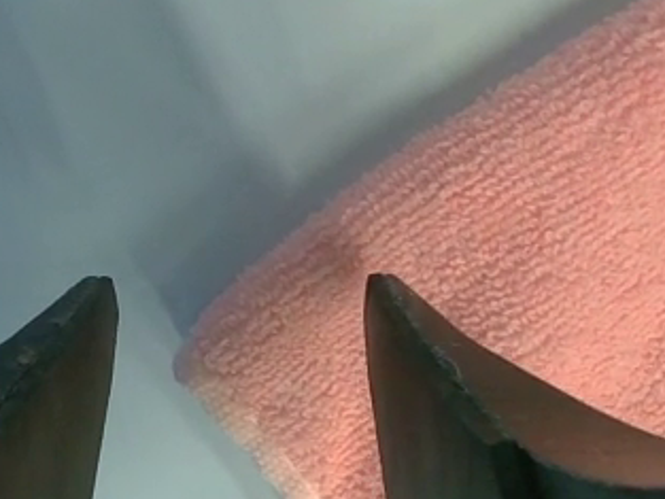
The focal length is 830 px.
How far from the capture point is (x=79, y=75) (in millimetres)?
145

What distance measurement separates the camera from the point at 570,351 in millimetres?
171

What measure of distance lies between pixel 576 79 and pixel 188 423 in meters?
0.103

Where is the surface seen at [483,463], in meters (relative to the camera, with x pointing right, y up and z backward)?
(0.014, -0.021, -0.083)

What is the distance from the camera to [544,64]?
151mm

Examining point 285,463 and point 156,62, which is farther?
point 285,463

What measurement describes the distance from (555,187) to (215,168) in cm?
6.3

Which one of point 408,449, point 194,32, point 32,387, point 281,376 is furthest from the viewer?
point 281,376

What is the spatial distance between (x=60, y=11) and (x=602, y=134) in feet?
0.328

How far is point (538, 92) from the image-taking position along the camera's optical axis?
0.152 m

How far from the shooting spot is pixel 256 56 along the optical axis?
14.7 centimetres

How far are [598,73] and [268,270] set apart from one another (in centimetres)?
7.0

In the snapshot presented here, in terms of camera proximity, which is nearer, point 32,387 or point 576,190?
point 32,387

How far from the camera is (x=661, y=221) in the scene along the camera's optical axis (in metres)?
0.164

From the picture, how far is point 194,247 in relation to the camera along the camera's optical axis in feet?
0.526

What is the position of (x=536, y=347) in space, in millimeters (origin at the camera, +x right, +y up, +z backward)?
(40, -19, -169)

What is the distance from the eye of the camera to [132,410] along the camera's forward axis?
0.567 feet

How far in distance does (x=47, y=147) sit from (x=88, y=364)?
0.157 feet

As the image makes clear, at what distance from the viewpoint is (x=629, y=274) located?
167 mm

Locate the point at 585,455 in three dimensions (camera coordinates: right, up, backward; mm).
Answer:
(22, -18, -77)

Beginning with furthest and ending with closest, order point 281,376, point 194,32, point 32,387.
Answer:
point 281,376
point 194,32
point 32,387

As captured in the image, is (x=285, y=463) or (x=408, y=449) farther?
(x=285, y=463)

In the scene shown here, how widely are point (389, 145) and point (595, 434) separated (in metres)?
0.081
